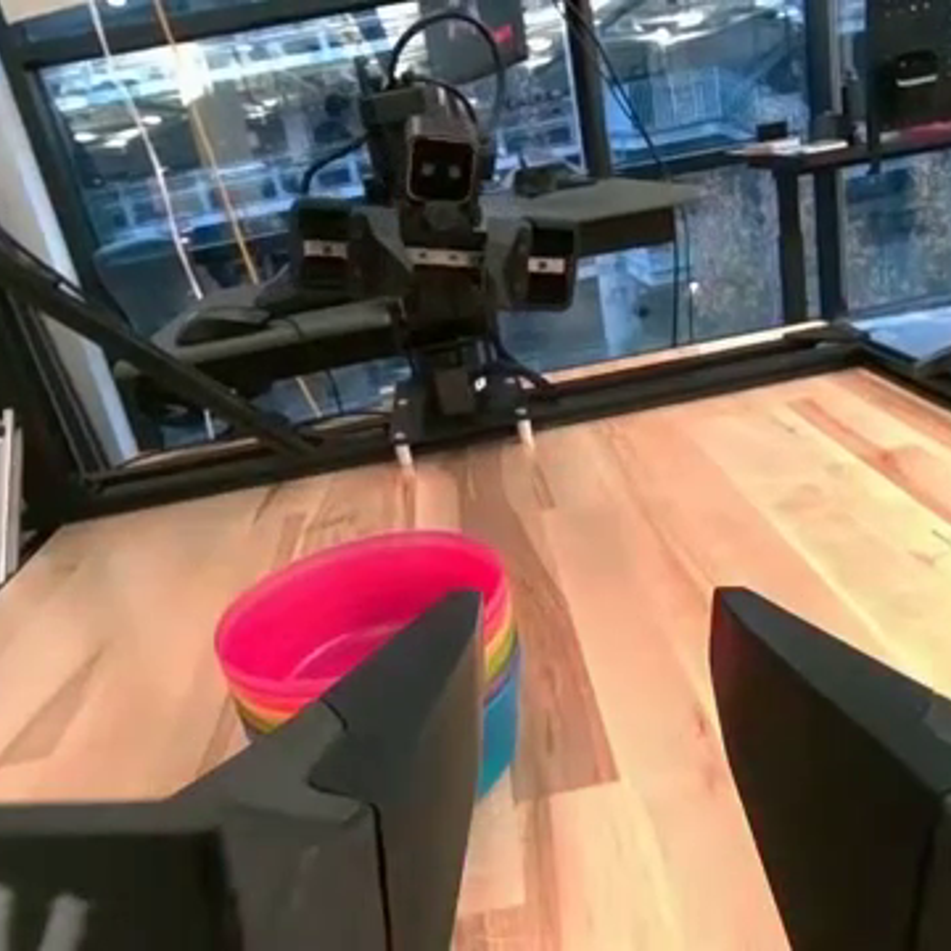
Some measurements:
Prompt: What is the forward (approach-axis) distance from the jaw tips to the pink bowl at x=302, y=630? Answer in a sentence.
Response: Measured along the approach axis, the fingertips are short of the pink bowl at x=302, y=630 by 235 millimeters.

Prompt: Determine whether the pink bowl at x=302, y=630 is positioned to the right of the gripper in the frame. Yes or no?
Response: No.

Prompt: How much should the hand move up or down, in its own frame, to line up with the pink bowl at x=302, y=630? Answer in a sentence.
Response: In gripper coordinates, the vertical delta from the gripper's pointing axis to the pink bowl at x=302, y=630 is 139 millimeters down.

